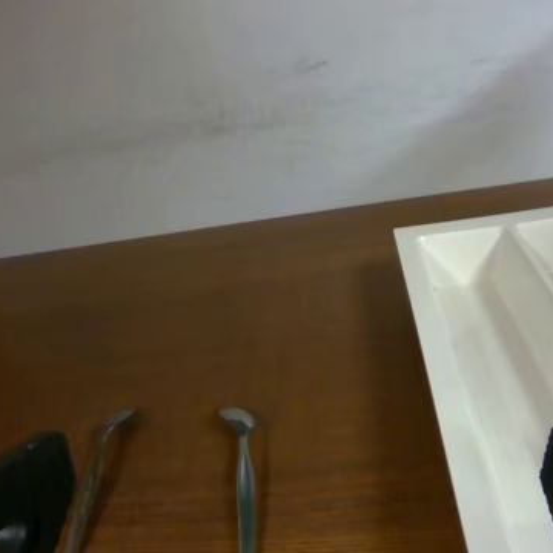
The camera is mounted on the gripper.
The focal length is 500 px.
So how far away from us is the thin metal utensil near column 92, row 473 in this picture in cm? -> about 31.5 cm
As the gripper's camera sees it, which way, up or down, to aim at the thin metal utensil near column 92, row 473? -> down
Work out how far left or right the thin metal utensil near column 92, row 473 is from the claw. In cm, please. -> 13.9 cm to the left
